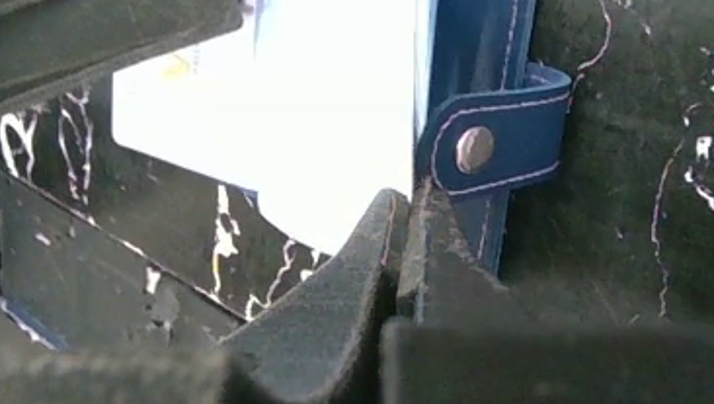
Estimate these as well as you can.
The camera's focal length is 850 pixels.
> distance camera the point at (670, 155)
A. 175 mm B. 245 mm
A. 175 mm
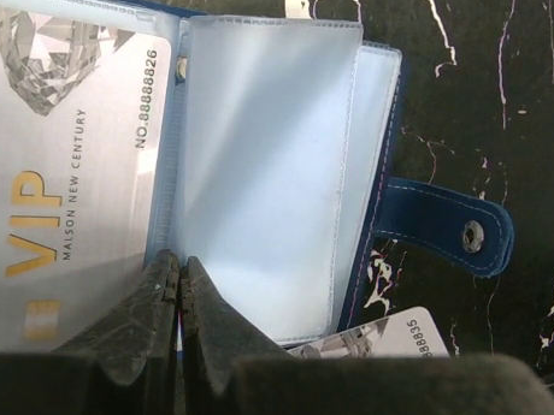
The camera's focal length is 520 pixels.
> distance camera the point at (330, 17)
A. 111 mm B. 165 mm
B. 165 mm
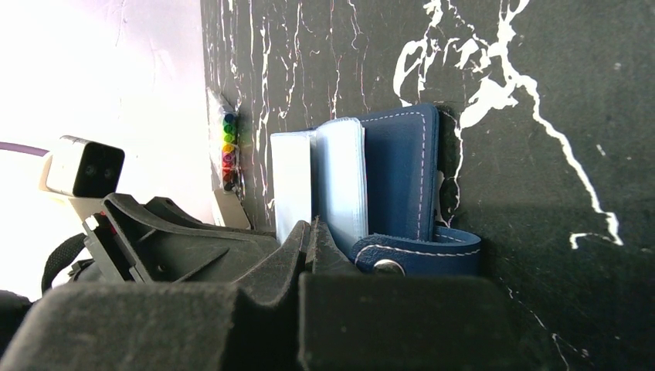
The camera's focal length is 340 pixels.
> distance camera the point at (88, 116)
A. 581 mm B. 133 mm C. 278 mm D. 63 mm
A. 581 mm
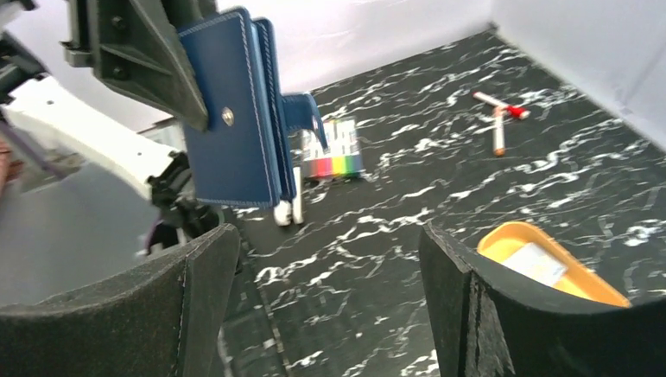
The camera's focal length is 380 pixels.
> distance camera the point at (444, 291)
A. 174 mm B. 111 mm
B. 111 mm
